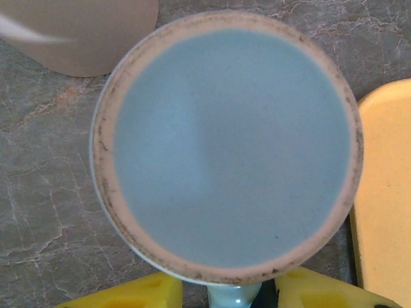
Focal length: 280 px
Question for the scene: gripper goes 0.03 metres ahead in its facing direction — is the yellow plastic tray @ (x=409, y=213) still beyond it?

Yep

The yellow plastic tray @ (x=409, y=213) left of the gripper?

Nope

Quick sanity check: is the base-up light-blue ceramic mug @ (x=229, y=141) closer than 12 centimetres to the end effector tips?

Yep

